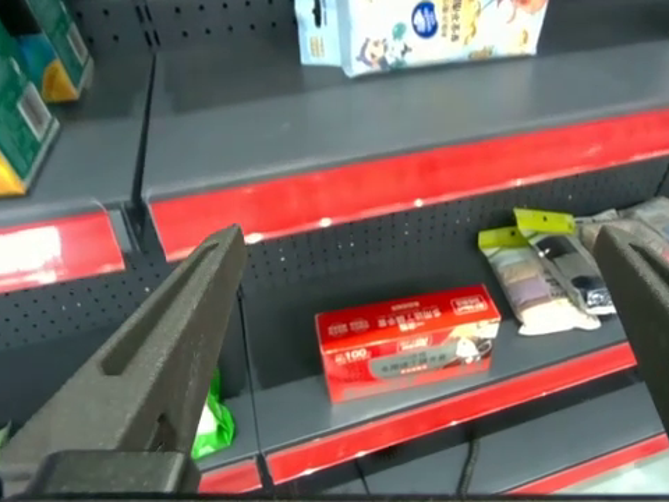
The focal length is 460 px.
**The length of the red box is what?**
Approx. 0.236 metres.

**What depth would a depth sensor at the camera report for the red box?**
Approx. 0.585 metres.

